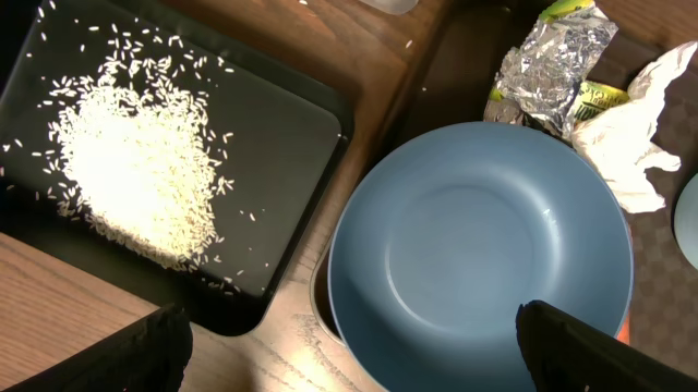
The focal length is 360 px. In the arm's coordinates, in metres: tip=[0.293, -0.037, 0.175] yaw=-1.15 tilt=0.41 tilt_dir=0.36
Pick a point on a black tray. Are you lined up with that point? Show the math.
Black tray: pixel (285, 113)
Going straight down, the gripper lands at: (345, 237)
Offset right in the image ≈ -0.047 m
Offset up in the image ≈ 0.089 m
Image right, in the arm's axes = (cos(yaw), sin(yaw)) = (cos(-1.15), sin(-1.15)) = (0.408, -0.913)
Image up, in the arm's axes = (-sin(yaw), cos(yaw)) = (0.913, 0.408)
Move = offset right · image right + offset up · image up = -0.047 · (0.408, -0.913) + 0.089 · (0.913, 0.408) = (0.062, 0.079) m
New position = tip + move = (0.293, -0.037) + (0.062, 0.079) = (0.355, 0.042) m
Distance to move = √(0.062² + 0.079²) = 0.100 m
Lined up (within 0.02 m)? 0.100 ≥ 0.02, so no
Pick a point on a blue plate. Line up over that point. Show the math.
Blue plate: pixel (483, 229)
Going straight down, the gripper lands at: (345, 237)
Offset right in the image ≈ 0.109 m
Offset up in the image ≈ 0.001 m
Image right, in the arm's axes = (cos(yaw), sin(yaw)) = (cos(-1.15), sin(-1.15)) = (0.408, -0.913)
Image up, in the arm's axes = (-sin(yaw), cos(yaw)) = (0.913, 0.408)
Move = offset right · image right + offset up · image up = 0.109 · (0.408, -0.913) + 0.001 · (0.913, 0.408) = (0.045, -0.099) m
New position = tip + move = (0.293, -0.037) + (0.045, -0.099) = (0.338, -0.136) m
Distance to move = √(0.045² + (-0.099)²) = 0.109 m
Lined up to begin with (within 0.02 m)? 0.109 ≥ 0.02, so no
